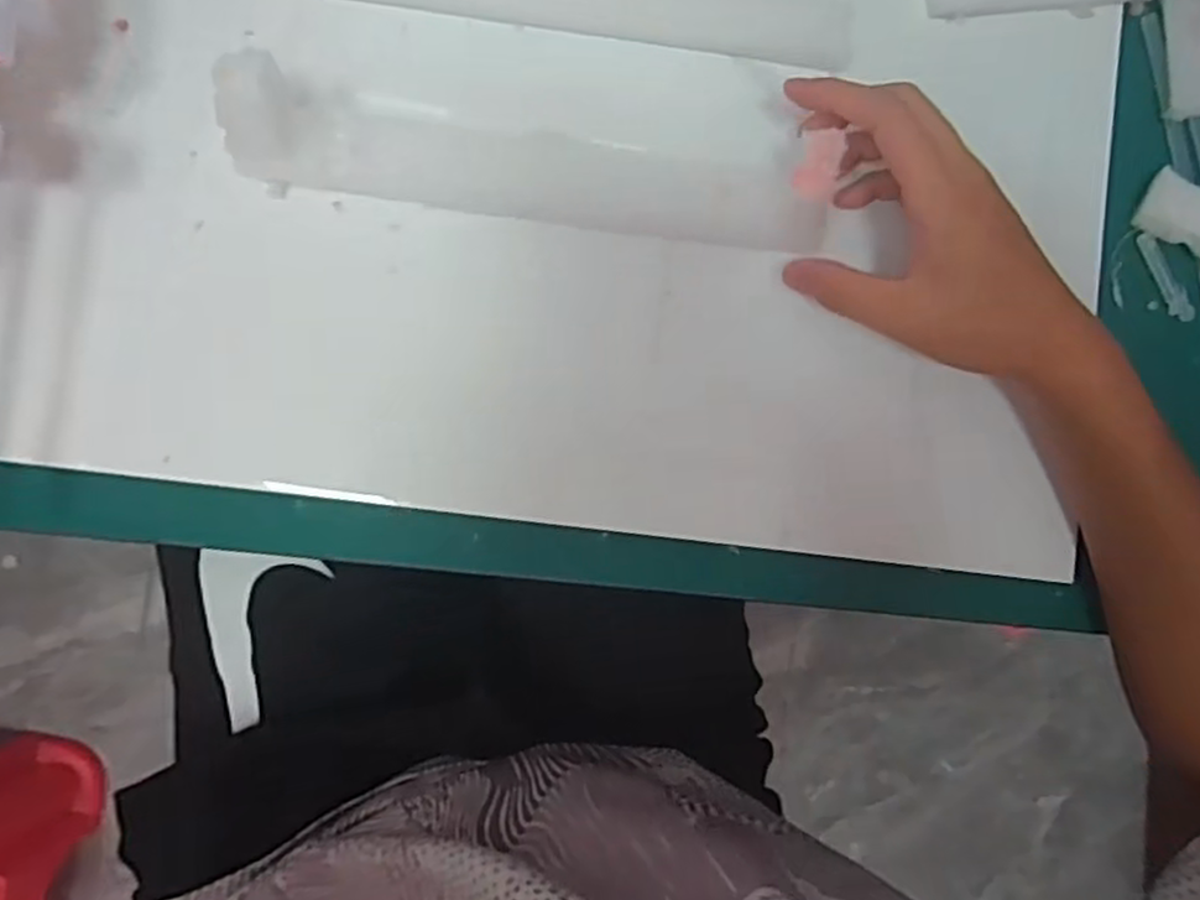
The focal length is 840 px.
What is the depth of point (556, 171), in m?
0.321
